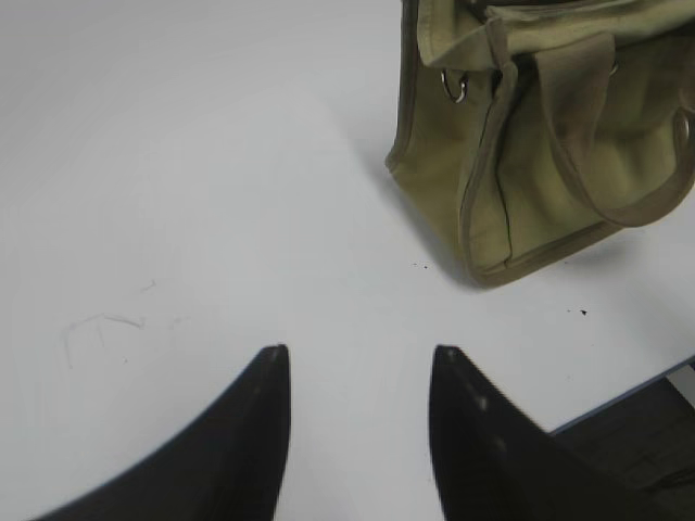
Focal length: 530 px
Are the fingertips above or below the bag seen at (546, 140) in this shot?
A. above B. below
B.
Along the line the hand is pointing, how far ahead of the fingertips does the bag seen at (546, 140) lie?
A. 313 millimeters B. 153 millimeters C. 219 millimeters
C.
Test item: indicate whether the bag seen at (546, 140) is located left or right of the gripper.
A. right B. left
A.
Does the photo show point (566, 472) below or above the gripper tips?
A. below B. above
A.
